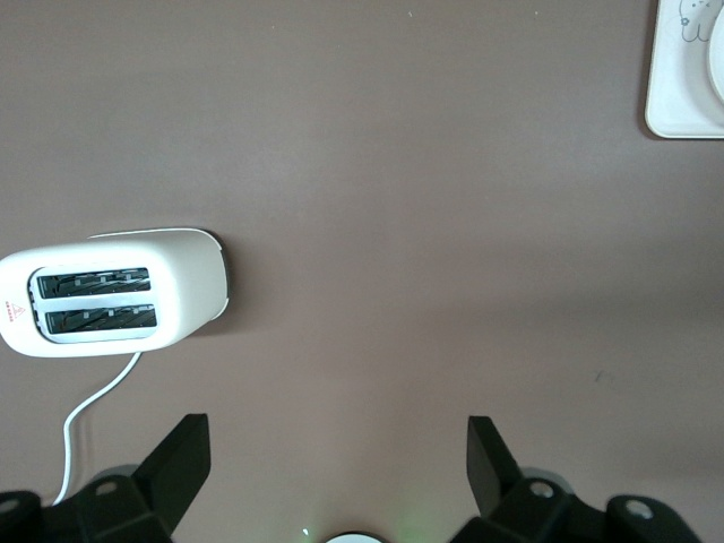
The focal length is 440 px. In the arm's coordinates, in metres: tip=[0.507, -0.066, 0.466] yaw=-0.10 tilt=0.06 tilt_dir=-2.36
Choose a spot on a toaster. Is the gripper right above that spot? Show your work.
Toaster: at (114, 292)
Spot straight below the gripper: (370, 276)
Gap right in the image ≈ -0.285 m
Gap up in the image ≈ 0.006 m (measured in the arm's xy plane; from this camera angle, the point appears below the landing spot)
Image right, in the arm's axes = (cos(yaw), sin(yaw)) = (cos(-0.10), sin(-0.10)) = (0.995, -0.100)
Image up, in the arm's axes = (-sin(yaw), cos(yaw)) = (0.100, 0.995)
Move = gap right × image right + gap up × image up = -0.285 × (0.995, -0.100) + 0.006 × (0.100, 0.995) = (-0.283, 0.034) m
Target = tip + move = (0.507, -0.066) + (-0.283, 0.034) = (0.224, -0.032) m
Length of the move = √((-0.283)² + 0.034²) = 0.285 m
Lined up (within 0.02 m)? 0.285 ≥ 0.02, so no
